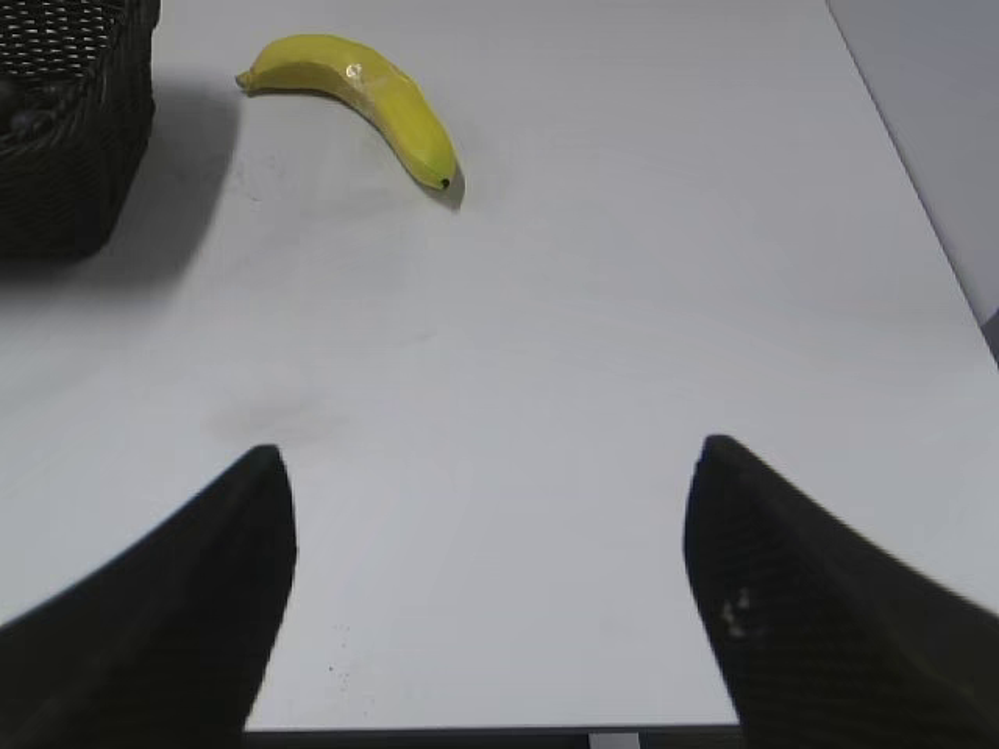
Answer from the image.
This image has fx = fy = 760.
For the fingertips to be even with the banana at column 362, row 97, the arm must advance 40.0 cm.
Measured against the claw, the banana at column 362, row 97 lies left.
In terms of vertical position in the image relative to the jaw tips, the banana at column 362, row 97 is further up.
